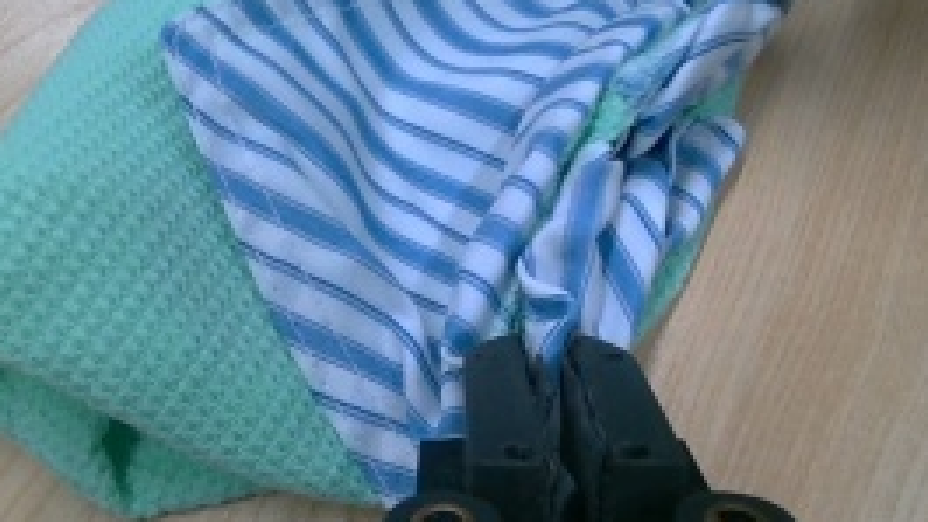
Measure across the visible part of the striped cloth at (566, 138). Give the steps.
Physical span ≈ 9.2 cm
Opposite edges: (252, 273), (748, 61)
Apparent span = √((748 − 252)² + (273 − 61)²) = 539 px
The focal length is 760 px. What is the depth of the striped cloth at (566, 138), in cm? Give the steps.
Depth = focal length × physical span ÷ apparent span = 760 × 9.2 ÷ 539 = 13.0 cm
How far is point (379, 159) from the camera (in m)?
0.12
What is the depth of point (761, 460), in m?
0.12
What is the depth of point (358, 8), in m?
0.13
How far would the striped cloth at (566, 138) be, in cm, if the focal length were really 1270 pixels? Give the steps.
Depth = focal length × physical span ÷ apparent span = 1270 × 9.2 ÷ 539 = 21.7 cm
